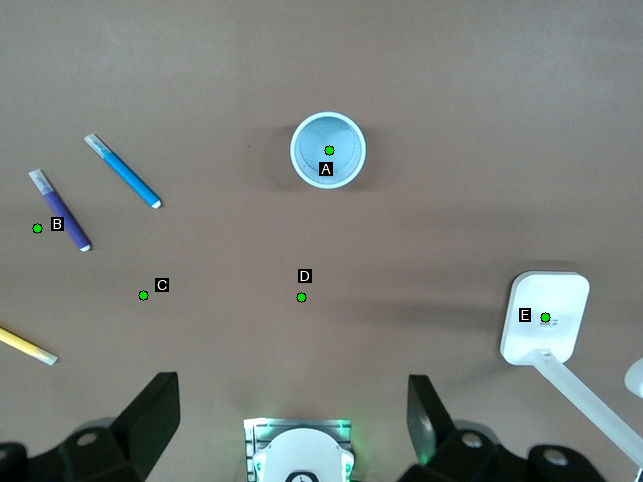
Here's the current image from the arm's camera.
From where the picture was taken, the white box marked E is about 62 cm away.
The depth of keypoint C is 62 cm.
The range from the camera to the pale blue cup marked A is 55 cm.
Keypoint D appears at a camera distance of 63 cm.
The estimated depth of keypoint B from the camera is 59 cm.
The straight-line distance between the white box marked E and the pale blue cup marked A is 43 cm.
